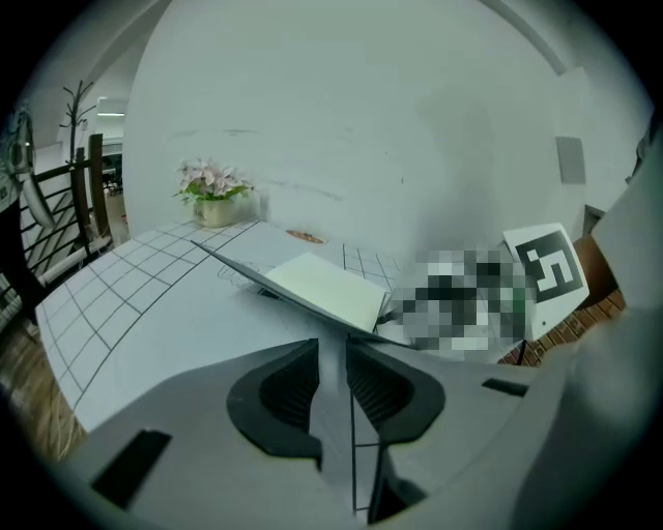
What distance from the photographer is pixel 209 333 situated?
0.16m

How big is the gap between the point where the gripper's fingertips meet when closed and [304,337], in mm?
116

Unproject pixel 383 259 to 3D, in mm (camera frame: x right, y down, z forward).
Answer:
(176, -15, 524)

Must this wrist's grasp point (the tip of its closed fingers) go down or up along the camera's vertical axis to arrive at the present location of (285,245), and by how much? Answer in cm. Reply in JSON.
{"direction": "up", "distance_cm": 10.2}

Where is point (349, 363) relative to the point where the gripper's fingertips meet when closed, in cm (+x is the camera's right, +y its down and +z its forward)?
(0.4, 1.7, -1.2)

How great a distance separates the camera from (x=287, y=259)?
35.9 cm

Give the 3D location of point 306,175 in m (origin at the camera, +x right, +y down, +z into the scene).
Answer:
(-0.085, -0.280, 0.453)

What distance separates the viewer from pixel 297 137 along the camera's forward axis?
399mm

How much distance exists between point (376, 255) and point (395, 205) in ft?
0.59

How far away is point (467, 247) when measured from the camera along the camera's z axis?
20.14 inches

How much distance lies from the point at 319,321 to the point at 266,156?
20.38 inches

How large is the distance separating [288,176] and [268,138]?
5.78 inches

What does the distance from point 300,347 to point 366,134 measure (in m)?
0.54

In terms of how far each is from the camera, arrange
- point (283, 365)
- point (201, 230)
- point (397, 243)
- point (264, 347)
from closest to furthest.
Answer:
point (283, 365) → point (264, 347) → point (201, 230) → point (397, 243)

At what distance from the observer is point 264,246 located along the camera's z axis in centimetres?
37.7

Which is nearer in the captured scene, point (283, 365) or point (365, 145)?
point (283, 365)

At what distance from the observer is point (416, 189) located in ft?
1.46

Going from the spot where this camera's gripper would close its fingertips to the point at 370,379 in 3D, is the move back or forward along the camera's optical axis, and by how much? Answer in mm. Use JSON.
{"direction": "back", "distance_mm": 37}

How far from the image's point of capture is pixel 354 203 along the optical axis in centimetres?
48.4

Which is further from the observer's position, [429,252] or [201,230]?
[429,252]

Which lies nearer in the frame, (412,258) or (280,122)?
(280,122)

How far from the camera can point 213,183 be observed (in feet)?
1.00

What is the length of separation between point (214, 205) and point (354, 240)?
447mm

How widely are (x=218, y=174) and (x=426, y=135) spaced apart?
23.77 inches

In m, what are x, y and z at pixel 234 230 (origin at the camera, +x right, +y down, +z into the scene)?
(-0.285, -0.097, 0.406)

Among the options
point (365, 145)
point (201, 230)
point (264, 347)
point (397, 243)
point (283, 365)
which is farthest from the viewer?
point (397, 243)

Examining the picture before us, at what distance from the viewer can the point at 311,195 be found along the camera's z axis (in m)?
0.48
